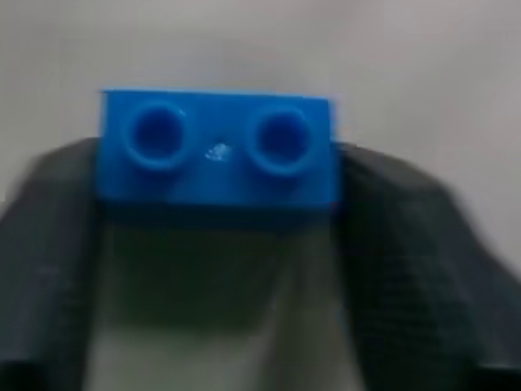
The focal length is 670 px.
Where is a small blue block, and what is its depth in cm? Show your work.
Pixel: (219, 154)
Endpoints: (99, 155), (335, 163)
Apparent span = √((335 - 99)² + (163 - 155)²) = 236 px
Physical span ≈ 3.3 cm
Distance from the camera = focal length · physical span / apparent span = 670 · 3.3 / 236 = 9.4 cm
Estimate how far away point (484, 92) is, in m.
0.109
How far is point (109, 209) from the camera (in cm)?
9.8
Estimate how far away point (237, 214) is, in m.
0.096
